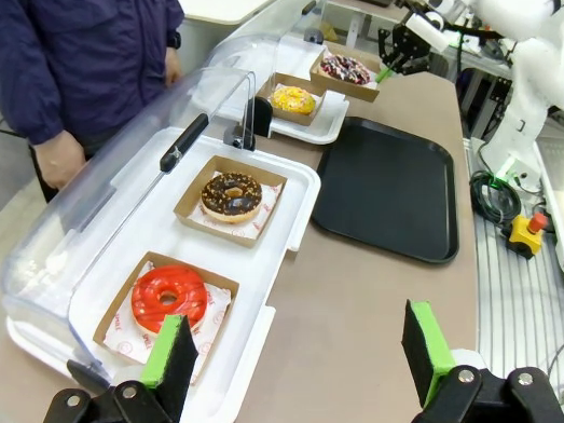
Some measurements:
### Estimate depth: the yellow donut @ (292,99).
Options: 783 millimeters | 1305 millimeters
783 millimeters

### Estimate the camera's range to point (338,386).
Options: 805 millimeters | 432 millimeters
432 millimeters

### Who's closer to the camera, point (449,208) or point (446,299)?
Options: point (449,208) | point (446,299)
point (446,299)

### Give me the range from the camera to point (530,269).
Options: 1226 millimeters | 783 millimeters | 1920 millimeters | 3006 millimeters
783 millimeters

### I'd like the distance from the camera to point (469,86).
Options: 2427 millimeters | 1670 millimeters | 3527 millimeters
2427 millimeters

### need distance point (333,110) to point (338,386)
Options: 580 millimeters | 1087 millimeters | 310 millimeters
580 millimeters

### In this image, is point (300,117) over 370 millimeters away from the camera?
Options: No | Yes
Yes

